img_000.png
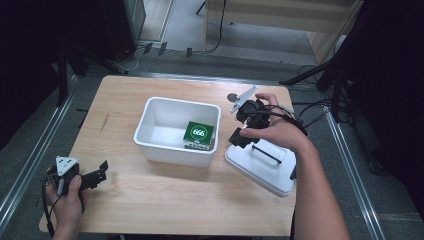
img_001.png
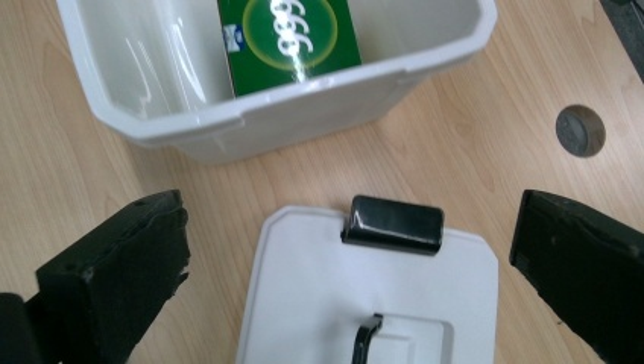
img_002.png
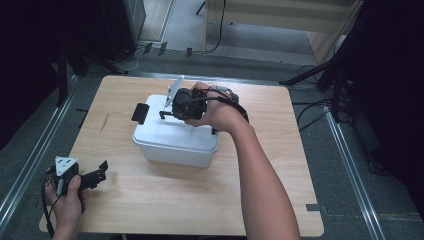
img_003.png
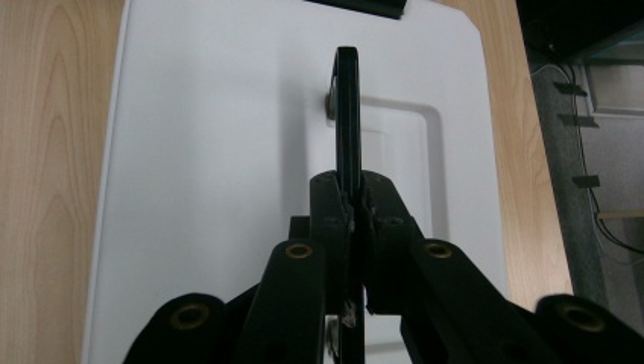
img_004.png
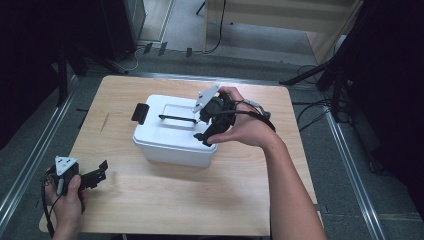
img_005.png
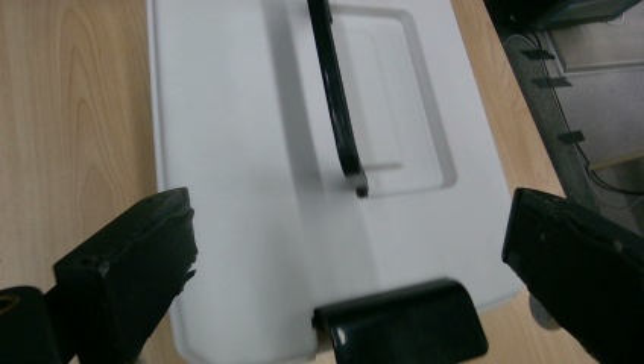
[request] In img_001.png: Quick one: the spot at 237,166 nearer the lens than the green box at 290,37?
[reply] No
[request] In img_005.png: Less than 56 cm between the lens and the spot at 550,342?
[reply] Yes
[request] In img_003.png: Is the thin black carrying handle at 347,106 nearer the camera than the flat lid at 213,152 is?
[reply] Yes
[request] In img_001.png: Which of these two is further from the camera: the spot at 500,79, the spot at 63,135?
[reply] The spot at 500,79.
